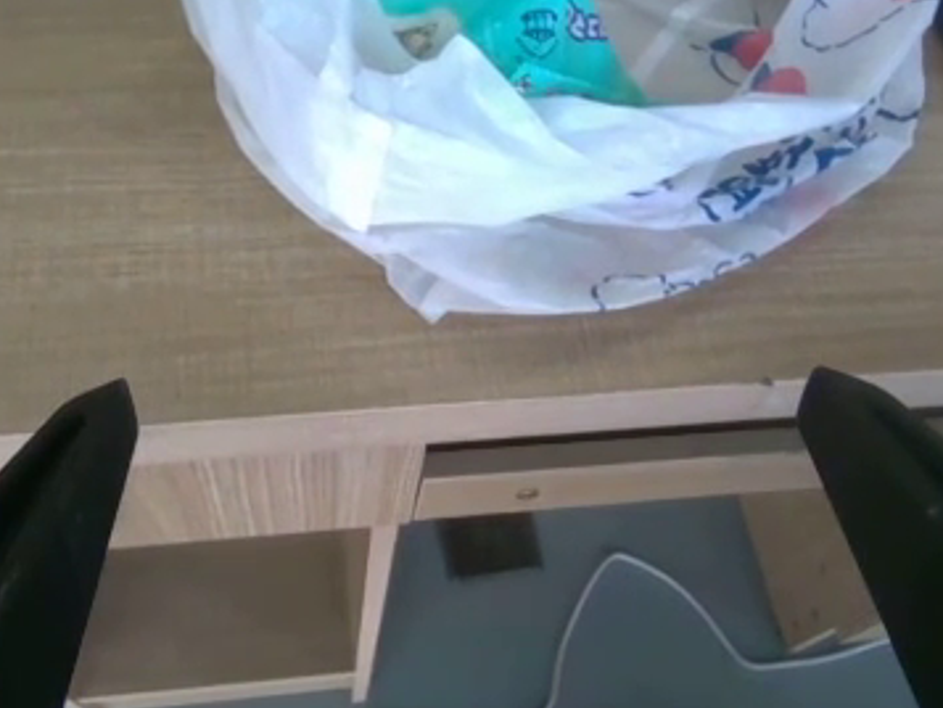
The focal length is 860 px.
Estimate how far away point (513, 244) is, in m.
0.298
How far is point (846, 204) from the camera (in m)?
0.356
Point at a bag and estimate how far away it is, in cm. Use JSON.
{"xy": [598, 146], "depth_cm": 26.8}
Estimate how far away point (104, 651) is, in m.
0.781
